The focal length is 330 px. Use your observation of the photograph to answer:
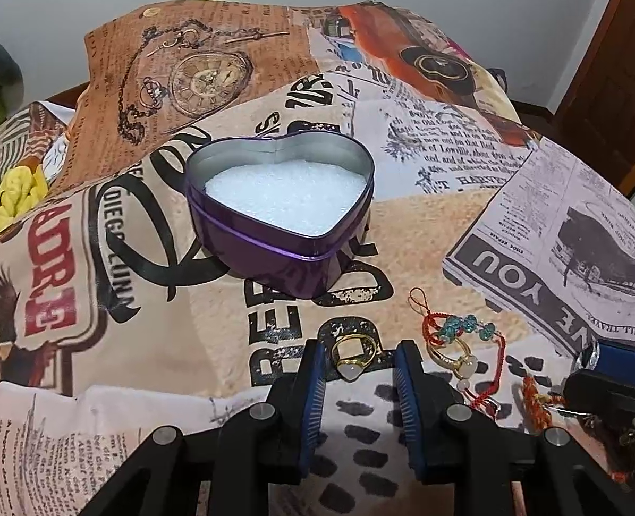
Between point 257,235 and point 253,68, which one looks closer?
point 257,235

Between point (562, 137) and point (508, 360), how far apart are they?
219.2cm

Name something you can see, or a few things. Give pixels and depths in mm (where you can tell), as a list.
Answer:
- gold ring (354,354)
- bedspread (121,352): 136 mm
- heart tin (281,208): 152 mm

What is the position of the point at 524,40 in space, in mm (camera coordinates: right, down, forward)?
(1079, -1229, 1231)

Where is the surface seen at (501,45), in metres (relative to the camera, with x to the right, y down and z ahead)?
(0.932, -1.161, 1.271)

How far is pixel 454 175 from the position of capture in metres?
0.22

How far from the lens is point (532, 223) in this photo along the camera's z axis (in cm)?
18.7

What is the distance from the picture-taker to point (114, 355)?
13.4 centimetres

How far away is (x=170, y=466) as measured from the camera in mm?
58

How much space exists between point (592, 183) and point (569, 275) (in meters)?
0.16

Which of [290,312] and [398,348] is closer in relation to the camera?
[398,348]

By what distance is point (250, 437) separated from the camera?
6.9cm

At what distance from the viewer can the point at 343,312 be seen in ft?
0.45

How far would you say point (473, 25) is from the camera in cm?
117.5

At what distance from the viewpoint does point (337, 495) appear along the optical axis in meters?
0.08

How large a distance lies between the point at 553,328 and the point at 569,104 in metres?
2.17

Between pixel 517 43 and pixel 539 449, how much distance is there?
199.1 centimetres

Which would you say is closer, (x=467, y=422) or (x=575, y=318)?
(x=467, y=422)
